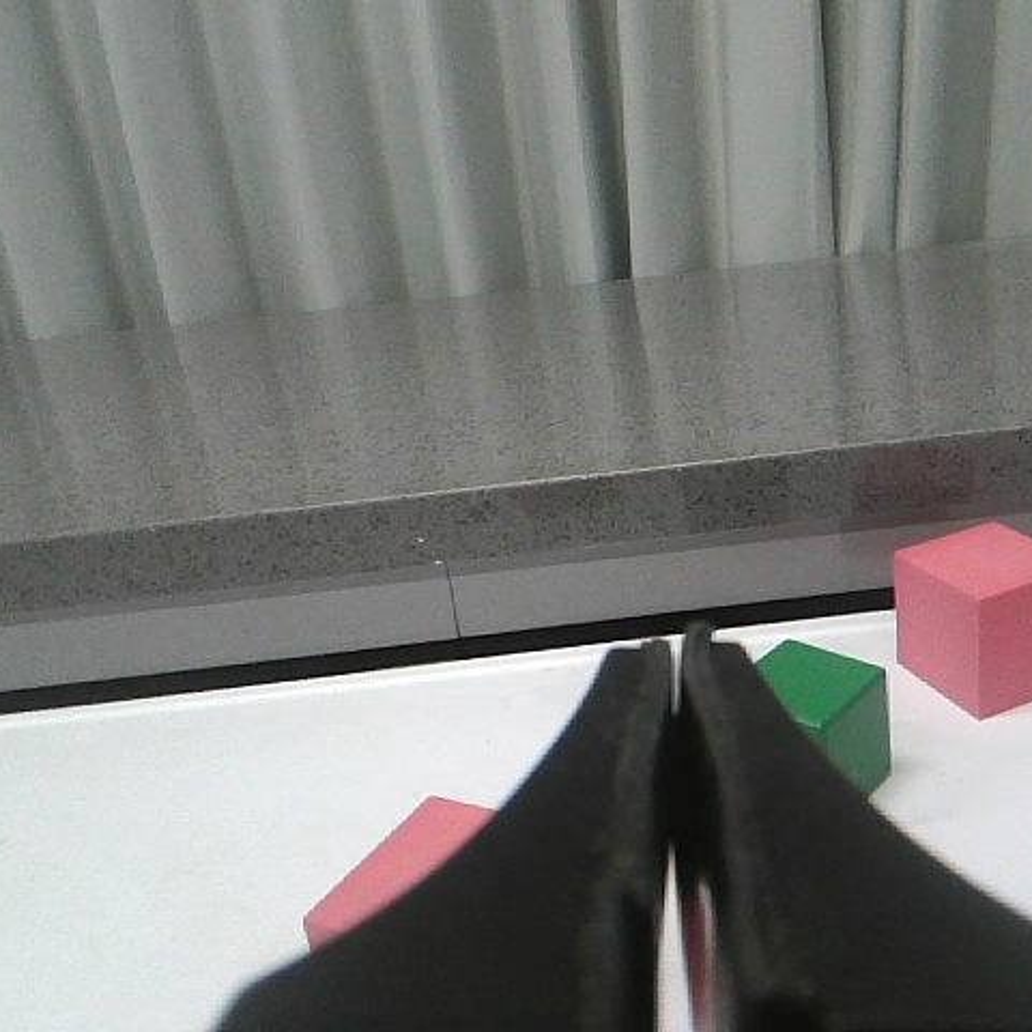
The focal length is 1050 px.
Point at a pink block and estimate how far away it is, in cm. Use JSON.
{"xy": [987, 596], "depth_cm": 44.8}
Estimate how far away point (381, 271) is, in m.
1.16
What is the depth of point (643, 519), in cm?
54.0
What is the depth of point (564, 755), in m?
0.09
